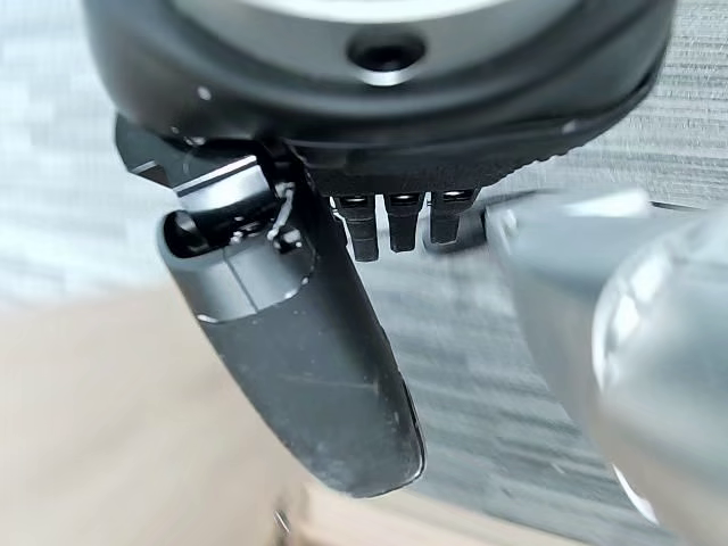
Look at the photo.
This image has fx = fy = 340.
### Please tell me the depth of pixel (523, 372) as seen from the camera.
Roughly 55.2 cm.

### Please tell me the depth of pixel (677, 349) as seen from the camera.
Roughly 13.3 cm.

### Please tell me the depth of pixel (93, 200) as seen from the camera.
Roughly 77.3 cm.

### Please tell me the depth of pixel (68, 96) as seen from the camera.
Roughly 75.5 cm.

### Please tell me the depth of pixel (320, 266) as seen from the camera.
Roughly 6.0 cm.

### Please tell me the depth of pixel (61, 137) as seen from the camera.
Roughly 77.7 cm.

